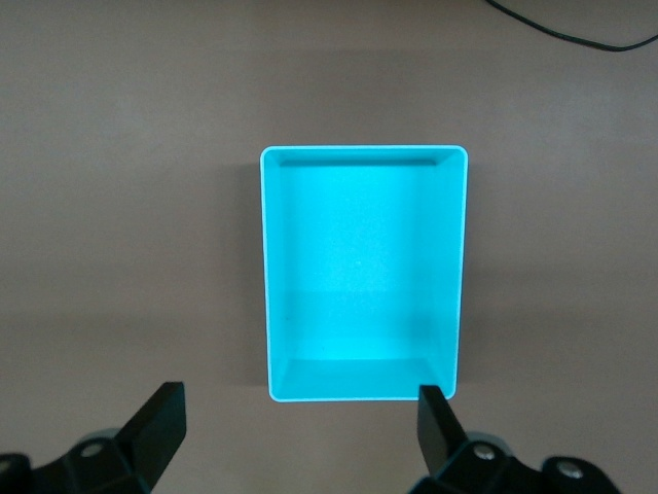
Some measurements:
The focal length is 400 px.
Need depth of the bin @ 362,175 from the camera. 21.8 inches
Give the depth of pixel 486,174 relative to the camera. 22.0 inches
I'd like the distance from the camera to pixel 193,442. 24.7 inches
Is pixel 230,230 more than 30 inches from where the picture was taken? Answer yes or no. no
From where the camera stands, is pixel 549,477 or pixel 483,47 closer? pixel 549,477
